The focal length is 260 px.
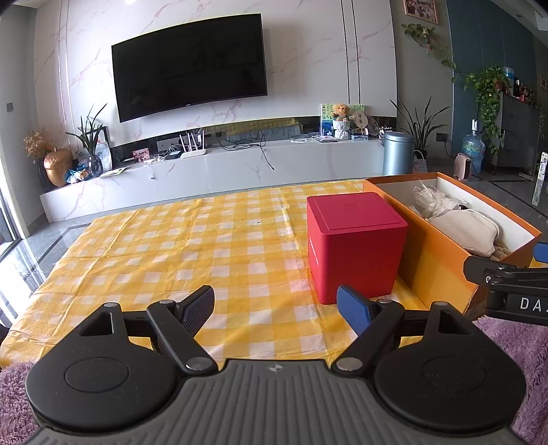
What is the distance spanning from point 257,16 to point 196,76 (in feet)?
2.141

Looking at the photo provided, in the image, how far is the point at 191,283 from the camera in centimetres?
40.4

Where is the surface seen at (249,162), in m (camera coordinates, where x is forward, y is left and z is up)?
(1.810, 0.192, 0.486)

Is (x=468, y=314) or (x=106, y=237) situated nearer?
(x=468, y=314)

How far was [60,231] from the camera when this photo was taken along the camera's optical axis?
1.600m

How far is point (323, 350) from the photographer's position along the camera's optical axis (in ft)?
0.916

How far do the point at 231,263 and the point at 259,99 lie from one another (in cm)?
174.3

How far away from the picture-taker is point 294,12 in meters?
1.474

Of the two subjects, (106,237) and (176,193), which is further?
(176,193)

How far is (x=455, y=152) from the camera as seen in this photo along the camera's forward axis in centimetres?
220.1

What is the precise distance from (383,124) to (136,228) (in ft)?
7.076

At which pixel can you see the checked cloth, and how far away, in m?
[205,246], 0.498 m

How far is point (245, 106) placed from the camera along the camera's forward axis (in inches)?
72.28

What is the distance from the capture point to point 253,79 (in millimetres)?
1652

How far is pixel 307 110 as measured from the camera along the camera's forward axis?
1.907 m

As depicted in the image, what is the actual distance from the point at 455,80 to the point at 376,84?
3.300 ft

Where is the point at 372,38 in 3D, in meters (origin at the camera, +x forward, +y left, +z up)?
(1.618, -0.827, 1.631)

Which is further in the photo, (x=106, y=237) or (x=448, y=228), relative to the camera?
(x=106, y=237)
